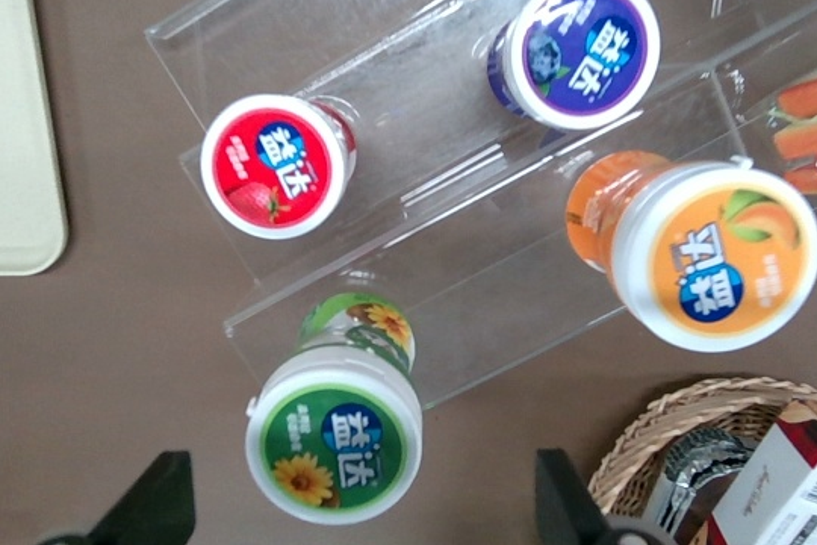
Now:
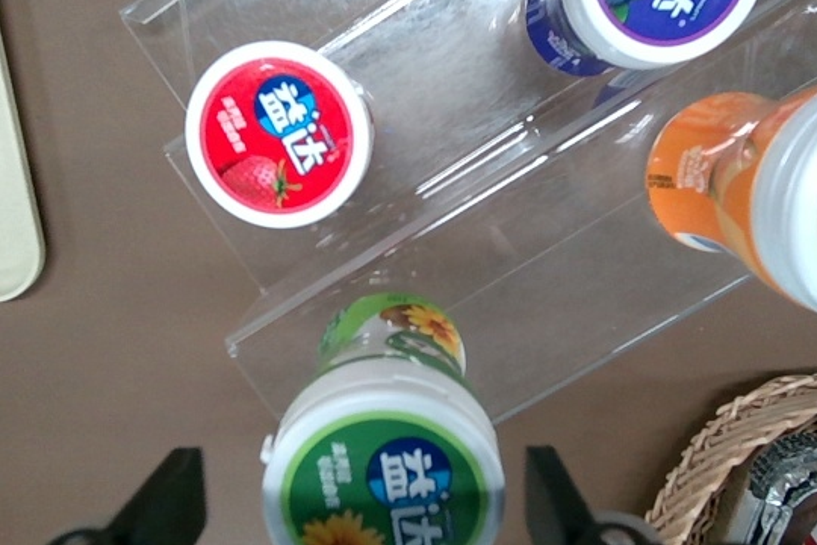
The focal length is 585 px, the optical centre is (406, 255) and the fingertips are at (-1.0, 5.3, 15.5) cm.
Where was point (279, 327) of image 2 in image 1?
[267, 315]
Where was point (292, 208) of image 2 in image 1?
[281, 224]
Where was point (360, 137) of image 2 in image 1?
[338, 170]
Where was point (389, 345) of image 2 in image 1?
[349, 336]
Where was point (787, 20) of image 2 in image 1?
[683, 95]
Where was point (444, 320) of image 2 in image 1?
[398, 317]
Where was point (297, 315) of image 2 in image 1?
[282, 306]
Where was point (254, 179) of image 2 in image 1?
[253, 200]
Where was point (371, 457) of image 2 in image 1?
[325, 416]
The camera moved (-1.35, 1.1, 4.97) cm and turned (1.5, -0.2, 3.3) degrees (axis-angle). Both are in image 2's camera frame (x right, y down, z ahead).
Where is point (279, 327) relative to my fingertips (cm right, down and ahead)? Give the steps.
Match in image 1: (267, 315)
Lens distortion: small
With the camera's turn undone = (267, 315) rotated by (-1.5, 0.2, -3.3) degrees = (273, 338)
Disparity in y = 338 − 327 = 11 px
Pixels from centre = 338 − 255 = 83 px
Depth = (focal length × move down − pixels from centre × move ahead) / disparity = (585 × 1.1 − 83 × 4.97) / 11 = (643.5 − 412.51) / 11 = 230.99 / 11 = 21.0 cm
Right of the camera = (x − centre x) × depth / focal length = (279 − 406) × 21.0 / 585 = -4.6 cm
Down from the camera = (y − centre y) × depth / focal length = (327 − 255) × 21.0 / 585 = 2.6 cm
From the fingertips = (right, down, depth) − fingertips = (-4.6, 2.6, 21.0) − (-1.0, 5.3, 15.5) = (-3.6, -2.7, 5.5) cm
Between the fingers? no
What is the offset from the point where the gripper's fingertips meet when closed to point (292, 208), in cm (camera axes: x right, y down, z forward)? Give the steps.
Match in image 1: (281, 224)
Lens distortion: small
With the camera's turn undone = (281, 224) rotated by (-1.5, 0.2, -3.3) degrees = (282, 247)
Disparity in y = 247 − 208 = 39 px
Pixels from centre = 247 − 255 = -8 px
Depth = (focal length × move down − pixels from centre × move ahead) / disparity = (585 × 1.1 − (-8) × 4.97) / 39 = (643.5 − (-39.76)) / 39 = 683.26 / 39 = 17.5 cm
Right of the camera = (x − centre x) × depth / focal length = (292 − 406) × 17.5 / 585 = -3.4 cm
Down from the camera = (y − centre y) × depth / focal length = (208 − 255) × 17.5 / 585 = -1.4 cm
From the fingertips = (right, down, depth) − fingertips = (-3.4, -1.4, 17.5) − (-1.0, 5.3, 15.5) = (-2.4, -6.7, 2.0) cm
Between the fingers? no
